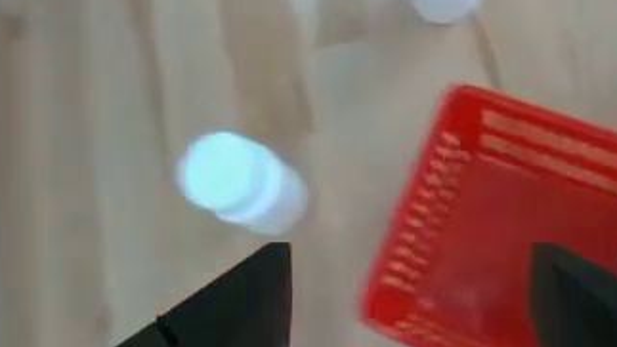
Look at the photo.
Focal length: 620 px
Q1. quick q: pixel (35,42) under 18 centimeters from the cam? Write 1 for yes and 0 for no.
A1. 0

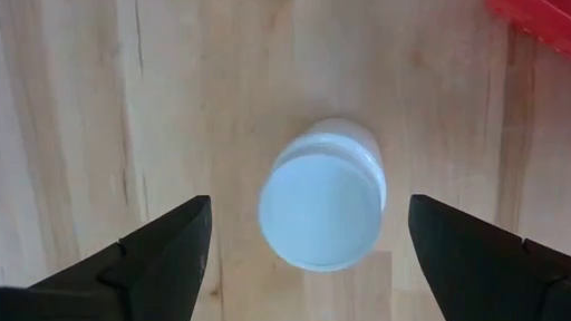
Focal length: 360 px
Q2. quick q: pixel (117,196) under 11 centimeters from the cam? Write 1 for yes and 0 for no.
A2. 0

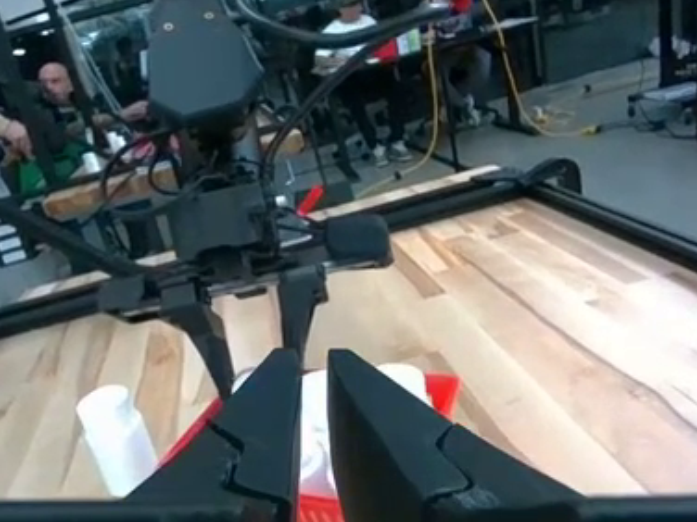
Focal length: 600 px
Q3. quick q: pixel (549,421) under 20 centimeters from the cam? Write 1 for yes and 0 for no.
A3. 0

